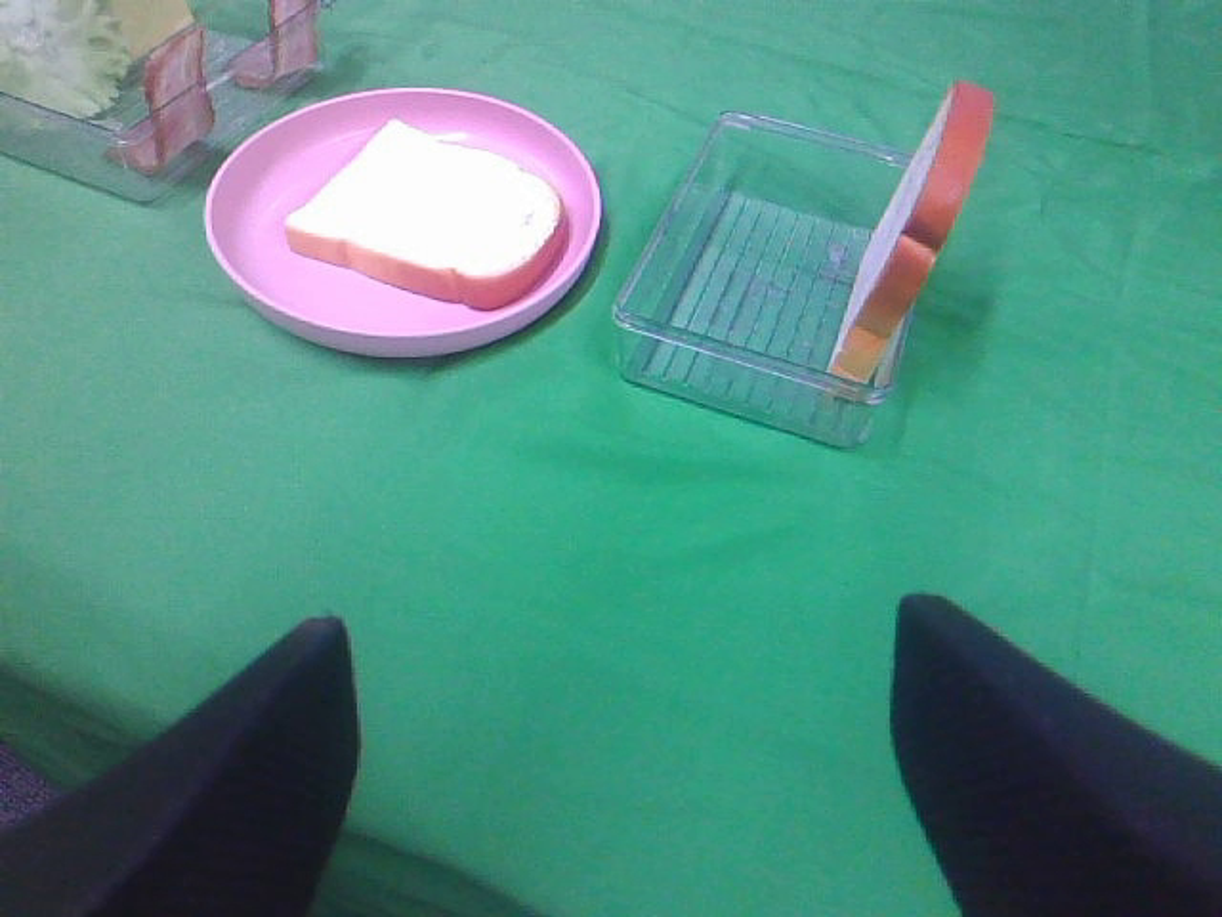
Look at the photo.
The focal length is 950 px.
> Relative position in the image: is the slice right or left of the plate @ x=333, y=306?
right
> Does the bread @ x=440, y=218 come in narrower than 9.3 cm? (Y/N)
N
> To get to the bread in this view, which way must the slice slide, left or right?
left
